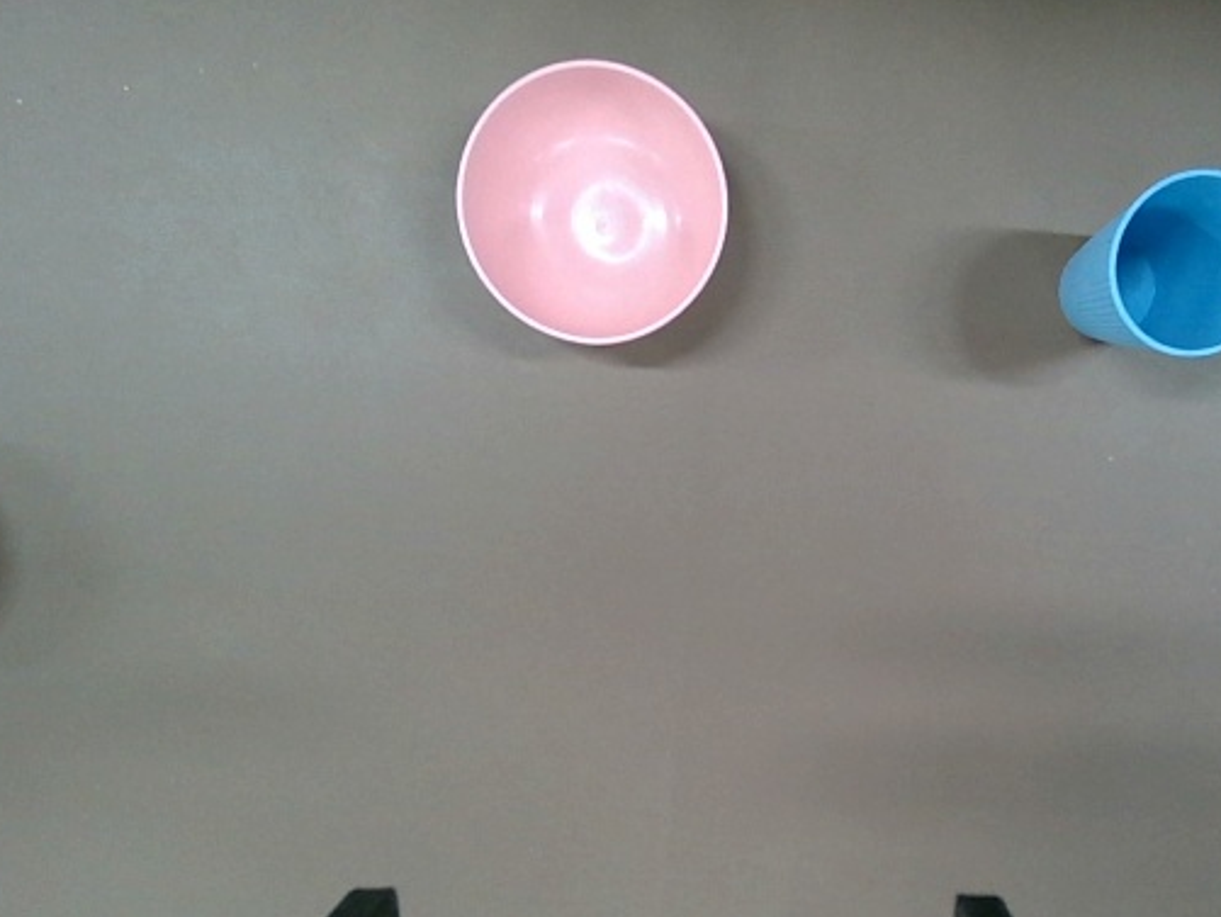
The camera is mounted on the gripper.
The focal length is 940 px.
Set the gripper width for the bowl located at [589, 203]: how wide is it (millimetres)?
It measures about 134 millimetres.
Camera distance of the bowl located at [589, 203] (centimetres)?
Roughly 50.6 centimetres.
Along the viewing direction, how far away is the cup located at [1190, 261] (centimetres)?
Estimated at 49.4 centimetres.
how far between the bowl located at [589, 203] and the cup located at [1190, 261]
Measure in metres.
I get 0.321 metres.
